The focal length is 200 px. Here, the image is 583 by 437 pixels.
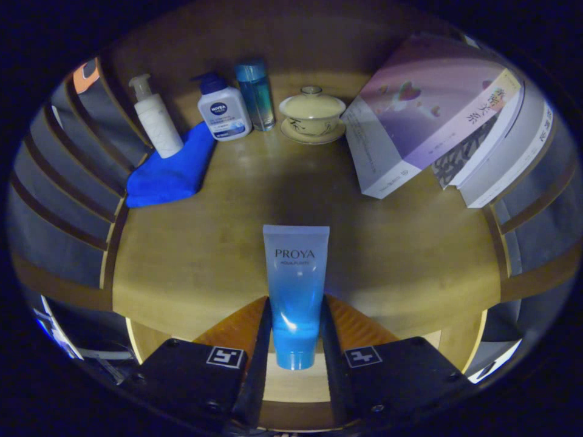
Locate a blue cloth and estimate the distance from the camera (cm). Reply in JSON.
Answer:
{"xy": [172, 173], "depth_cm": 19.4}

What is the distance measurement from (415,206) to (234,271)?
0.608ft

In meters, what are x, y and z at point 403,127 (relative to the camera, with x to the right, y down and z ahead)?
(0.083, -0.079, 0.113)

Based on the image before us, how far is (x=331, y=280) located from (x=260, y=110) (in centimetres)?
23.8

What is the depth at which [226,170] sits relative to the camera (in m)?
0.209

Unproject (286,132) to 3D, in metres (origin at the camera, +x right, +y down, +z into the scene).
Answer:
(-0.007, -0.118, 0.212)

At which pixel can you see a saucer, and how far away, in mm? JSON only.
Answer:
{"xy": [314, 139], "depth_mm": 204}

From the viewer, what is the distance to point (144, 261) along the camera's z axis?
0.166 m

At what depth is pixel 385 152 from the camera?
0.134 metres

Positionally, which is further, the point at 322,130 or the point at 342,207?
the point at 322,130

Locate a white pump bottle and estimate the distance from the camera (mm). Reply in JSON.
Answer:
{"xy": [158, 121], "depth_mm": 201}

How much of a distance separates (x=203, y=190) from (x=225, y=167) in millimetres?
41

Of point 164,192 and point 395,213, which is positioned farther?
point 164,192

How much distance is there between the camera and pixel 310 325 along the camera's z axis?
0.112 metres

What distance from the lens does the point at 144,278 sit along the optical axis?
0.515 ft

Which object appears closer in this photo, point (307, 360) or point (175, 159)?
point (307, 360)

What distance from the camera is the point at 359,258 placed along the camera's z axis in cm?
15.1

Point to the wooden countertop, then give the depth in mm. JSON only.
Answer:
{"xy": [196, 255], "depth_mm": 166}

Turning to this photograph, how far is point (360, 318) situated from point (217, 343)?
83mm

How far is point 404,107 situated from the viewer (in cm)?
10.9

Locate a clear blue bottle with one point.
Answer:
(255, 93)

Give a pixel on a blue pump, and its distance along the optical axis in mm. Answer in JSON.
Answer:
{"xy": [222, 110], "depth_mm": 194}

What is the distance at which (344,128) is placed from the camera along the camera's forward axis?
0.202 metres
